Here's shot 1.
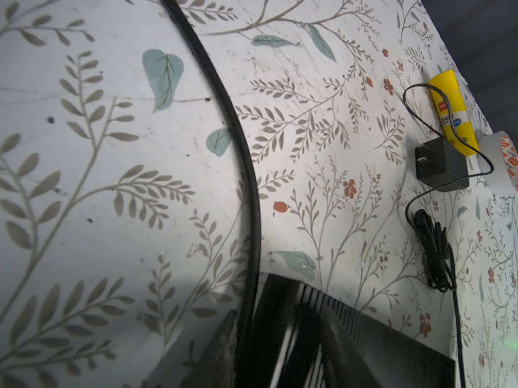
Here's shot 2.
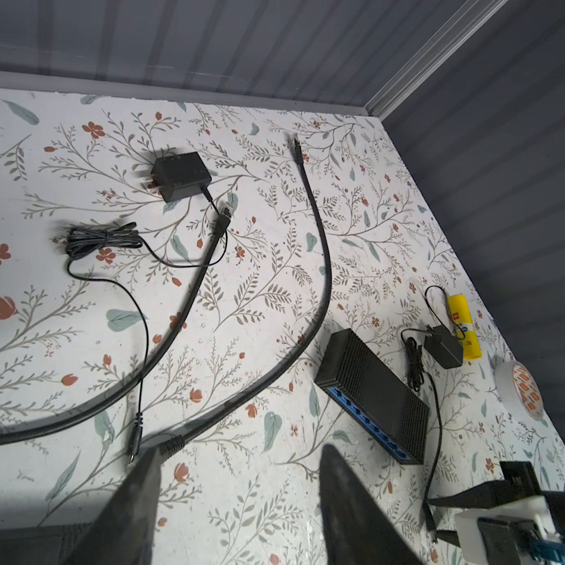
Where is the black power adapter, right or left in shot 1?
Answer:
Right
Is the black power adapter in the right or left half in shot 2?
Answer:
Left
